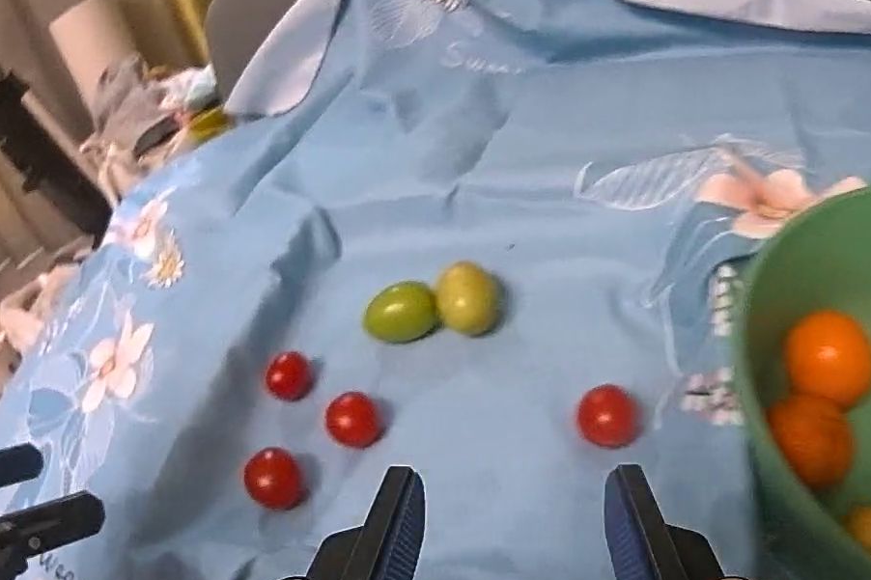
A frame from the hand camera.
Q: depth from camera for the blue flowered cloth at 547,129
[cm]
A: ~46 cm
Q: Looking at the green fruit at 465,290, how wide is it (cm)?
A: ~4 cm
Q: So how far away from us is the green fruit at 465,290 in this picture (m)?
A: ~0.32 m
